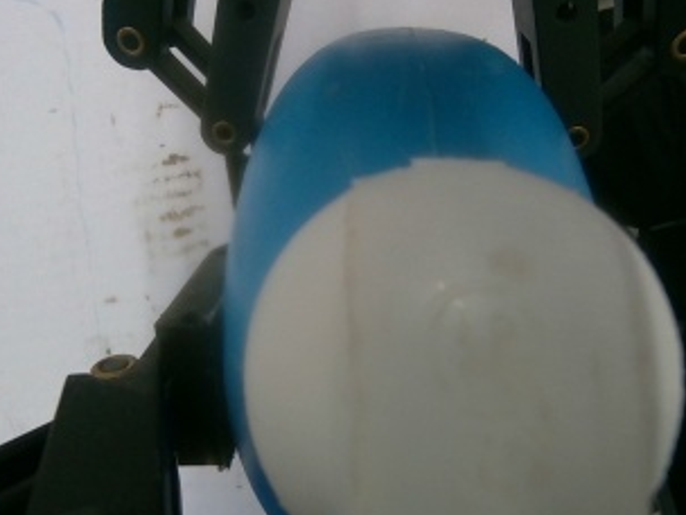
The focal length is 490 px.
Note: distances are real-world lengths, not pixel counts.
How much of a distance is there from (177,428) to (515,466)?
0.177 ft

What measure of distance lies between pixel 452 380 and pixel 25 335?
0.329 metres

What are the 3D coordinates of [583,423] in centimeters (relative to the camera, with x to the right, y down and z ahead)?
(2.8, 1.9, 5.7)

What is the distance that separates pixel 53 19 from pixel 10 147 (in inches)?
3.40

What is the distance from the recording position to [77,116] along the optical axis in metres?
0.308

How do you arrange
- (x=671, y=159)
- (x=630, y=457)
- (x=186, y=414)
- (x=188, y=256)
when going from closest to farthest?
(x=630, y=457), (x=186, y=414), (x=188, y=256), (x=671, y=159)

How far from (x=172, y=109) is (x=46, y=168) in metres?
0.089

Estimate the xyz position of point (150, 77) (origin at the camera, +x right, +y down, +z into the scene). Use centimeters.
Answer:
(-12.0, -11.2, 30.5)

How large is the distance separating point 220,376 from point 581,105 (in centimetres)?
8.1

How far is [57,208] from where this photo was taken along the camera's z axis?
0.307 m

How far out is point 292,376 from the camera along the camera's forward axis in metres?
0.061

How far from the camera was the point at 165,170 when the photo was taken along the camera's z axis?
0.304 meters

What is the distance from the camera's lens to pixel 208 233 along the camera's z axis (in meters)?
0.302

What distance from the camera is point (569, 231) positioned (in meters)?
0.063

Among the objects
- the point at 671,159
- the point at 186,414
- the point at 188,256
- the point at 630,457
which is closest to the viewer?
the point at 630,457

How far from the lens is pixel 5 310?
30.7cm

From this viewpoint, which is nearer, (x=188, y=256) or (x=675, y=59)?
(x=675, y=59)

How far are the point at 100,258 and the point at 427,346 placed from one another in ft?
0.970

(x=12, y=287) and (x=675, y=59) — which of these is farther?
(x=12, y=287)

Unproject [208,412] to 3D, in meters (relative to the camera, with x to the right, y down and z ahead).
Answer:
(-0.022, 0.026, 0.082)

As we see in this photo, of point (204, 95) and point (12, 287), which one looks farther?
point (12, 287)

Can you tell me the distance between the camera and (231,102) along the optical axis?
0.093 m

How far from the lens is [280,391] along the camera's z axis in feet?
0.203
